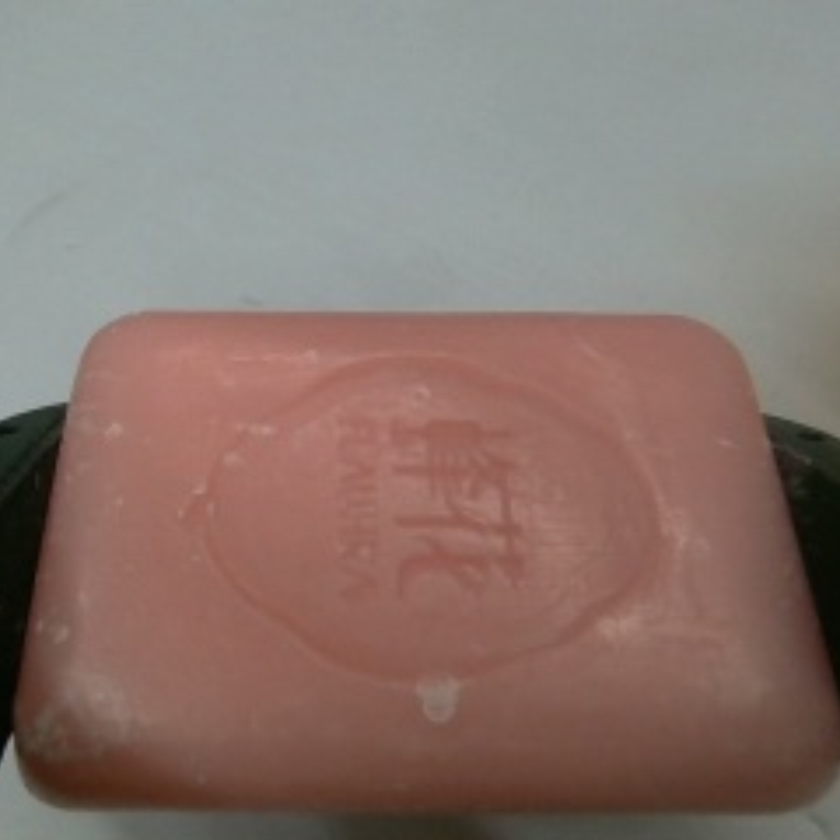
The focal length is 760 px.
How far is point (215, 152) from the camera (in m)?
0.211
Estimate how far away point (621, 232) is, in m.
0.181
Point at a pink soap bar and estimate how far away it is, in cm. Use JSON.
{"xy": [421, 589], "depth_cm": 6.9}
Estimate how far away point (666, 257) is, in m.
0.175
